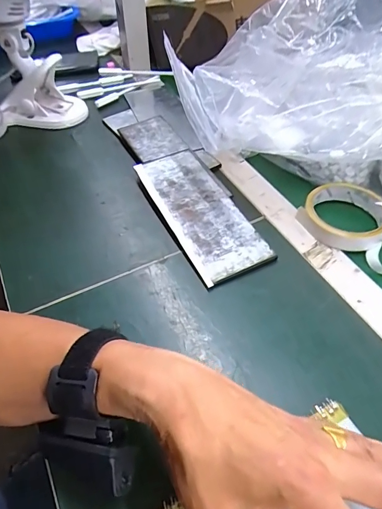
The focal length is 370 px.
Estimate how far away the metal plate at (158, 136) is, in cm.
53.5
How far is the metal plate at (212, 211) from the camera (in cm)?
44.0
